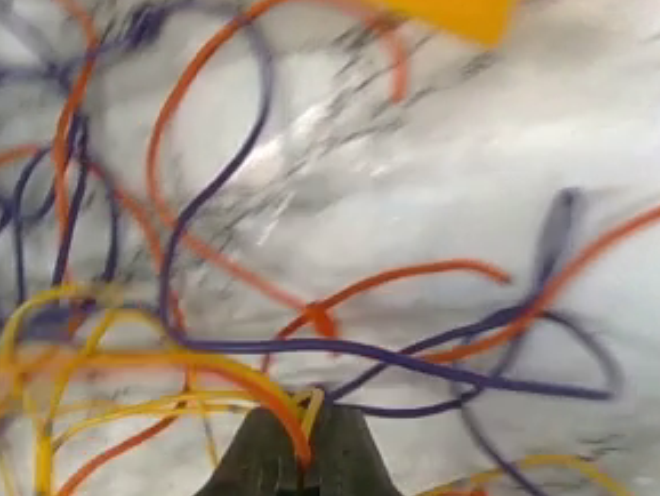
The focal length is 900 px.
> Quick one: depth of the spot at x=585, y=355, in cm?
Approximately 17.9 cm.
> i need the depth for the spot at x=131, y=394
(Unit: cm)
Approximately 21.2 cm.
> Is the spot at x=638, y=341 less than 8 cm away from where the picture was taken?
Nope.
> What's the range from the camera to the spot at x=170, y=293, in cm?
Approximately 20.7 cm.
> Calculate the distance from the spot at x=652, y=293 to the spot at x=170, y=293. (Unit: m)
Approximately 0.105 m.
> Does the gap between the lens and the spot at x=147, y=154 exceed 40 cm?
Nope.
